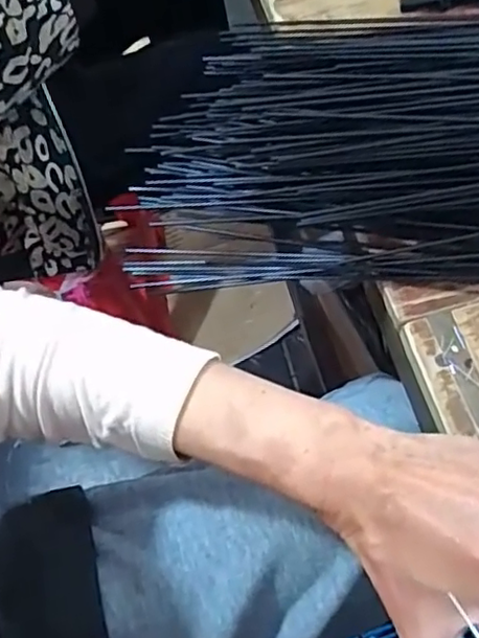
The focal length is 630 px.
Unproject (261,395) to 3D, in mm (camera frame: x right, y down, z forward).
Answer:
(12, 38, 331)

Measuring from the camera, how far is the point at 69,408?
34.8 cm

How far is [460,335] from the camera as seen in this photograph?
0.355 meters

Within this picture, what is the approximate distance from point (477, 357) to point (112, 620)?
260 millimetres

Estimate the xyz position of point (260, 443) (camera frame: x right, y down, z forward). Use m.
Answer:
(0.011, 0.059, 0.318)

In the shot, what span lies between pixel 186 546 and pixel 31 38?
0.415m

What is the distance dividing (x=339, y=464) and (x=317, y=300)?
0.693 meters

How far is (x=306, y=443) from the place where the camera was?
12.38 inches

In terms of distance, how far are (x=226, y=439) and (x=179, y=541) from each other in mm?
107

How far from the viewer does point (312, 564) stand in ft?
1.249

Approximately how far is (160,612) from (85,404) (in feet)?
0.452

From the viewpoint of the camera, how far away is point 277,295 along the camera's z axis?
3.812 ft

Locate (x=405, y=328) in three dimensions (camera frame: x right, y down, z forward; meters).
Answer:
(0.096, 0.004, 0.362)

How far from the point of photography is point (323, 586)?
37.8 cm

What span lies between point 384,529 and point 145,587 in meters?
0.164

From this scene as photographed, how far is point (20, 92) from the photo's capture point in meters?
0.533

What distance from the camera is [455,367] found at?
0.347 m

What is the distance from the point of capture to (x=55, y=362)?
1.117 ft
